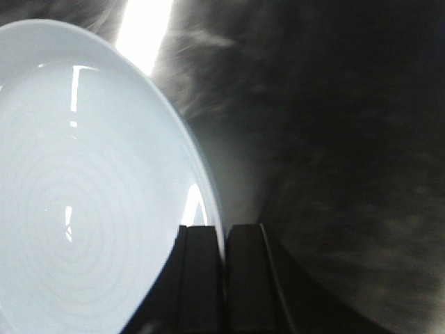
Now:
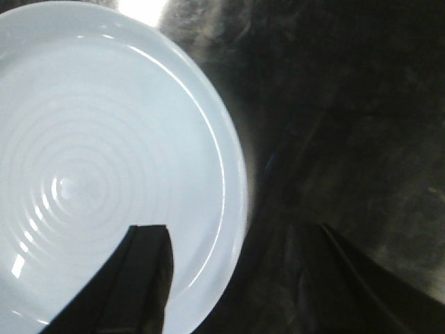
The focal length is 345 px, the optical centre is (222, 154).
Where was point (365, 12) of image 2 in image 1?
[252, 100]
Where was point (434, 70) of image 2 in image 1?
[294, 131]
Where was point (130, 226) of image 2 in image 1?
on the gripper
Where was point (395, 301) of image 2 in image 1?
on the gripper
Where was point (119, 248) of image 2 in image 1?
on the gripper
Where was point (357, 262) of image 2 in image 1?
on the gripper
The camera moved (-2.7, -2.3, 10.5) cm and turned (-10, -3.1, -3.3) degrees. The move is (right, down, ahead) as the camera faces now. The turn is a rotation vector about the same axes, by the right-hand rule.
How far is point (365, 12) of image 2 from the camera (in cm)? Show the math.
In image 1: (252, 100)
Lens distortion: small
Without the rotation = (252, 100) rotated by (10, 3.1, 3.3) degrees = (278, 38)
Shift in x = 278 − 365 = -87 px
Pixels from centre = 278 − 222 = 56 px
Depth = (focal length × move right − pixels from centre × move ahead) ÷ shift = (345 × (-2.7) − 56 × 10.5) ÷ (-87) = (-931.5 − 588) ÷ (-87) = -1519.5 ÷ (-87) = 17.5 cm
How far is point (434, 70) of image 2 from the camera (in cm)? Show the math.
In image 1: (294, 131)
Lens distortion: small
Without the rotation = (294, 131) rotated by (10, 3.1, 3.3) degrees = (319, 73)
Shift in x = 319 − 434 = -115 px
Pixels from centre = 319 − 222 = 97 px
Depth = (focal length × move right − pixels from centre × move ahead) ÷ shift = (345 × (-2.7) − 97 × 10.5) ÷ (-115) = (-931.5 − 1018.5) ÷ (-115) = -1950 ÷ (-115) = 17.0 cm
